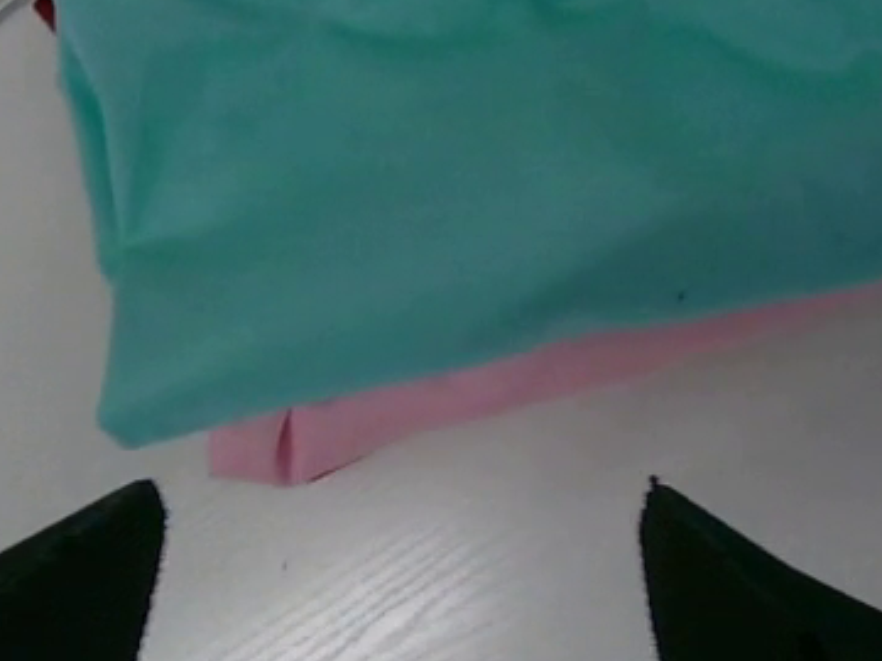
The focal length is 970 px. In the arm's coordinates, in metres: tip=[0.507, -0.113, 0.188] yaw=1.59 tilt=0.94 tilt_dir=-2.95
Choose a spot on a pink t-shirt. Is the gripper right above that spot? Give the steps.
Pink t-shirt: at (439, 405)
Going straight down, the gripper lands at: (544, 468)
Offset right in the picture ~ -0.020 m
Offset up in the picture ~ 0.019 m
Picture right, in the arm's axes = (cos(yaw), sin(yaw)) = (cos(1.59), sin(1.59)) = (-0.019, 1.000)
Picture up, in the arm's axes = (-sin(yaw), cos(yaw)) = (-1.000, -0.019)
Move = offset right * picture right + offset up * picture up = -0.020 * (-0.019, 1.000) + 0.019 * (-1.000, -0.019) = (-0.019, -0.020) m
Goal = tip + move = (0.507, -0.113) + (-0.019, -0.020) = (0.488, -0.133) m
Distance to move = sqrt((-0.019)**2 + (-0.020)**2) = 0.028 m
Lined up (within 0.02 m)? 0.028 >= 0.02, so no
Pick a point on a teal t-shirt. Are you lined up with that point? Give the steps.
Teal t-shirt: at (488, 123)
Going straight down, the gripper lands at: (544, 468)
Offset right in the picture ~ 0.002 m
Offset up in the picture ~ 0.082 m
Picture right, in the arm's axes = (cos(yaw), sin(yaw)) = (cos(1.59), sin(1.59)) = (-0.019, 1.000)
Picture up, in the arm's axes = (-sin(yaw), cos(yaw)) = (-1.000, -0.019)
Move = offset right * picture right + offset up * picture up = 0.002 * (-0.019, 1.000) + 0.082 * (-1.000, -0.019) = (-0.082, 0.000) m
Goal = tip + move = (0.507, -0.113) + (-0.082, 0.000) = (0.425, -0.113) m
Distance to move = sqrt((-0.082)**2 + 0.000**2) = 0.082 m
Lined up (within 0.02 m)? 0.082 >= 0.02, so no
